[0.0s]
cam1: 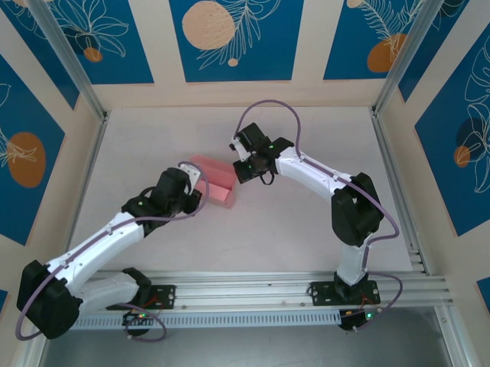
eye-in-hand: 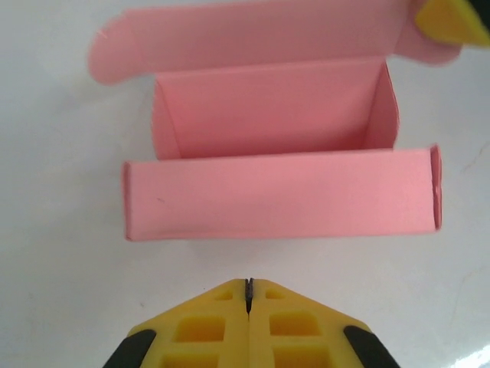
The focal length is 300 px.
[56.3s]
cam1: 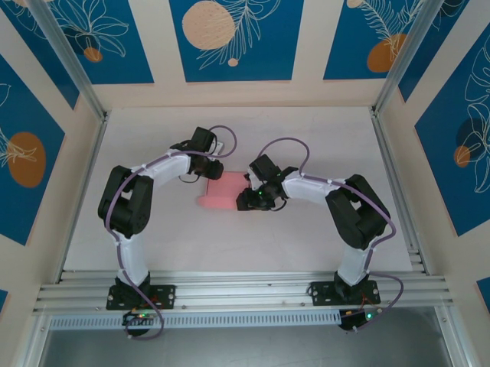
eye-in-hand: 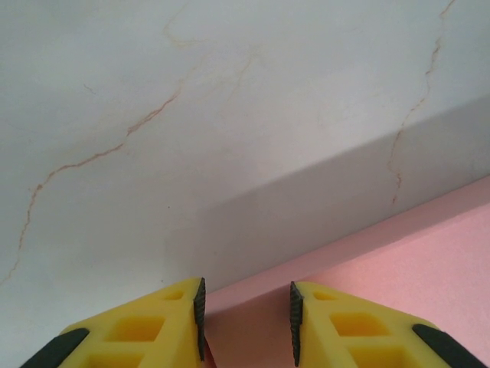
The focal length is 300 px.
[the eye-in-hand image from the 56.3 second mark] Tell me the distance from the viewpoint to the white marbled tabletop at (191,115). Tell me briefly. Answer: The depth is 13.0 cm.
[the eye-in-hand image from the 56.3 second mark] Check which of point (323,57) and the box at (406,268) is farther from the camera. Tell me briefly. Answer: The more distant is point (323,57).
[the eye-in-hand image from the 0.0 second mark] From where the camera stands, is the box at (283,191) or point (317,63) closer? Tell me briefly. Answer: The box at (283,191), I think.
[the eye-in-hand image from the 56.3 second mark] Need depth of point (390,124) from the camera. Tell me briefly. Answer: It's about 13.7 cm away.
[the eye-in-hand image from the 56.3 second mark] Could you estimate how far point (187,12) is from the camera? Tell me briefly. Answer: Point (187,12) sits about 13.0 cm away.
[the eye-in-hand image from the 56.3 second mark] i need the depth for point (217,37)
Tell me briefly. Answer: Somewhere near 13.1 cm.
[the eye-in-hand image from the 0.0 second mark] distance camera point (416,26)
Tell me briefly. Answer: About 15.6 cm.
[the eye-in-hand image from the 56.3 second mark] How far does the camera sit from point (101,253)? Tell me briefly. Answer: Looks like 12.7 cm.
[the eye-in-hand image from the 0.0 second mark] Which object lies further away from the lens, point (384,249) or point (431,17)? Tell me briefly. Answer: Point (384,249), I'd say.
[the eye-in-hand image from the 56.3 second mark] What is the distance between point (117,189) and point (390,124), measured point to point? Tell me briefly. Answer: Close to 12.5 cm.
